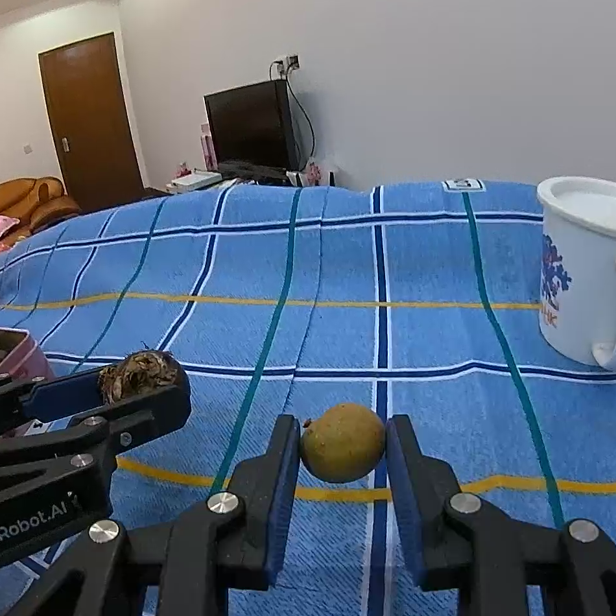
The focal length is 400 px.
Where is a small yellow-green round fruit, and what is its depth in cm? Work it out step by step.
Location: (343, 443)
Edges: (306, 465), (381, 422)
Span in the image = sqrt((381 - 306)^2 + (465 - 422)^2) = 86 px
Real span: about 2.6 cm
Distance from the camera = focal length * real span / span in the image = 400 * 2.6 / 86 = 12.1 cm
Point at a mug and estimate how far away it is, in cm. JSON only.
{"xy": [613, 238], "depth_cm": 16.5}
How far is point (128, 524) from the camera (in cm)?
15.5
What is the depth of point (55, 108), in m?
2.874
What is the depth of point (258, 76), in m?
1.768
